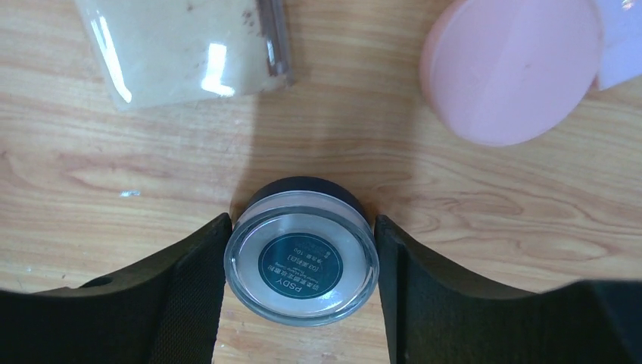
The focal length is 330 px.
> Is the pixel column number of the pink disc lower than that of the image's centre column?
no
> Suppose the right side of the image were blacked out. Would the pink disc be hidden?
yes
